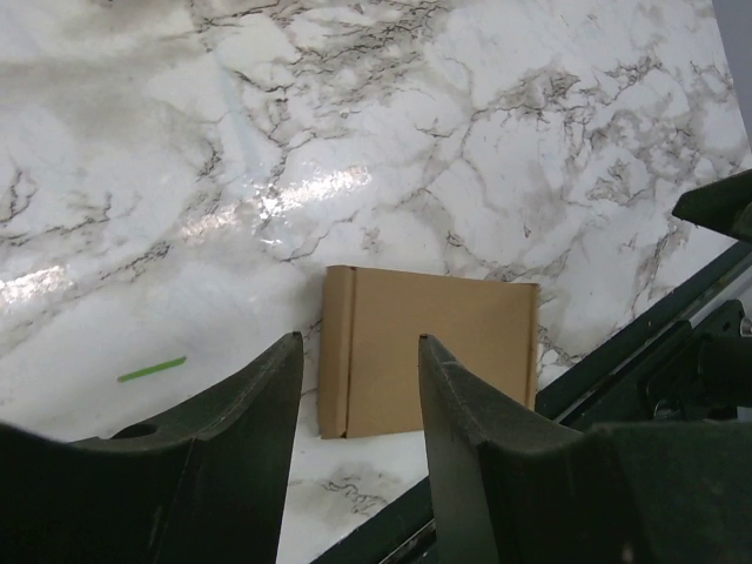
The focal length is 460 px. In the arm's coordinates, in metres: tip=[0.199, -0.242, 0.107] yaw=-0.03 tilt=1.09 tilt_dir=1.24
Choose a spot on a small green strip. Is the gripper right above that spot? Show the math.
Small green strip: at (179, 361)
Spot straight below the gripper: (271, 347)
Offset right in the picture ≈ -0.043 m
Offset up in the picture ≈ -0.006 m
Picture right, in the arm's axes = (cos(yaw), sin(yaw)) = (cos(-0.03), sin(-0.03)) = (1.000, -0.030)
Picture up, in the arm's axes = (-sin(yaw), cos(yaw)) = (0.030, 1.000)
Move = offset right * picture right + offset up * picture up = -0.043 * (1.000, -0.030) + (-0.006) * (0.030, 1.000) = (-0.043, -0.005) m
Goal = tip + move = (0.199, -0.242) + (-0.043, -0.005) = (0.156, -0.247) m
Length of the move = sqrt((-0.043)^2 + (-0.005)^2) = 0.043 m
Lined up (within 0.02 m)? 0.043 >= 0.02, so no
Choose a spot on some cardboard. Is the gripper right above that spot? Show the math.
Cardboard: at (377, 310)
Spot straight below the gripper: (271, 347)
Offset right in the picture ≈ 0.043 m
Offset up in the picture ≈ 0.018 m
Picture right, in the arm's axes = (cos(yaw), sin(yaw)) = (cos(-0.03), sin(-0.03)) = (1.000, -0.030)
Picture up, in the arm's axes = (-sin(yaw), cos(yaw)) = (0.030, 1.000)
Move = offset right * picture right + offset up * picture up = 0.043 * (1.000, -0.030) + 0.018 * (0.030, 1.000) = (0.044, 0.017) m
Goal = tip + move = (0.199, -0.242) + (0.044, 0.017) = (0.243, -0.225) m
Length of the move = sqrt(0.044^2 + 0.017^2) = 0.047 m
Lined up (within 0.02 m)? 0.047 >= 0.02, so no
